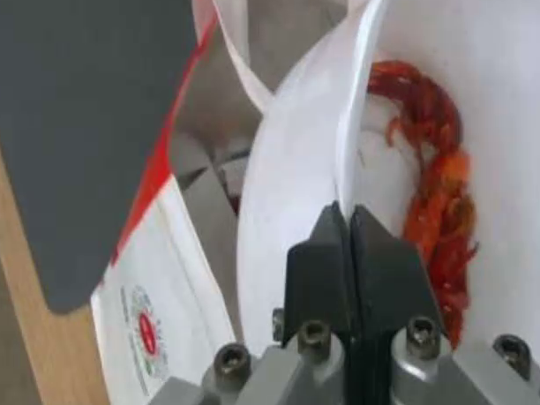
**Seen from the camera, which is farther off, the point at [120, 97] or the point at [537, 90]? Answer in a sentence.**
Comparing the point at [537, 90] and the point at [120, 97], the more distant object is the point at [120, 97].

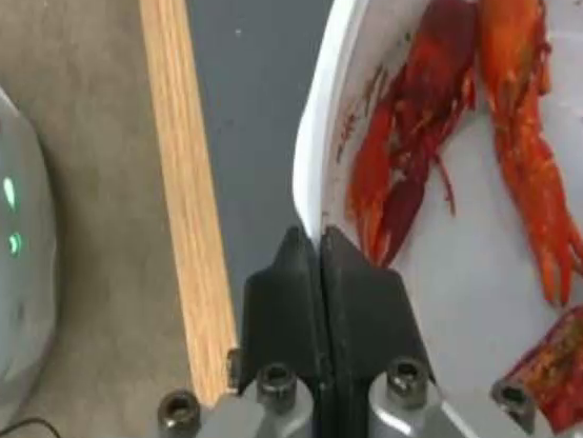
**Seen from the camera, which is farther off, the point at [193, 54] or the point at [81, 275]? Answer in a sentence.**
Comparing the point at [81, 275] and the point at [193, 54], the more distant object is the point at [81, 275].

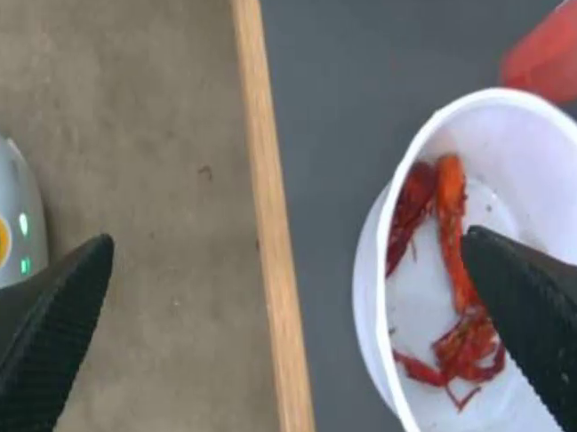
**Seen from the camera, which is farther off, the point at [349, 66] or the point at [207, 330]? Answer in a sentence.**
Comparing the point at [207, 330] and the point at [349, 66], the more distant object is the point at [207, 330].

